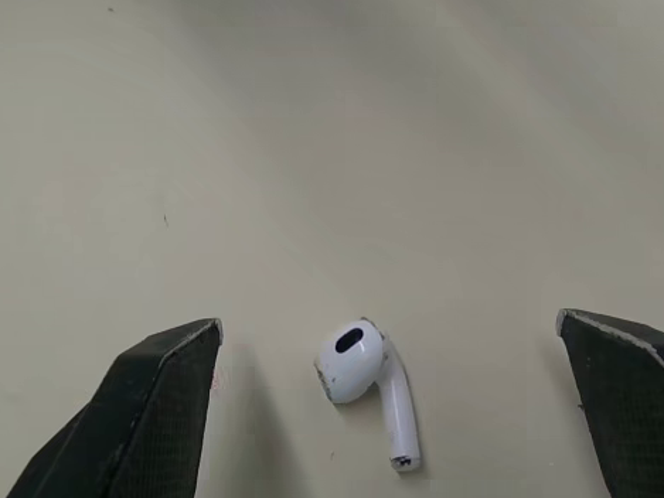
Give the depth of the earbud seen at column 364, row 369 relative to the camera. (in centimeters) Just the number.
11.0
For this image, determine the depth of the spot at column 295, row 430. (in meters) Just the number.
0.110
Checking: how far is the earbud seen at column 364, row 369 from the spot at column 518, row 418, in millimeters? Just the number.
33
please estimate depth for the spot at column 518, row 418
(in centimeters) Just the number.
10.8
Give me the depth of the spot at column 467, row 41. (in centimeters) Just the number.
17.2
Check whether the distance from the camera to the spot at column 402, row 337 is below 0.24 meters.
Yes
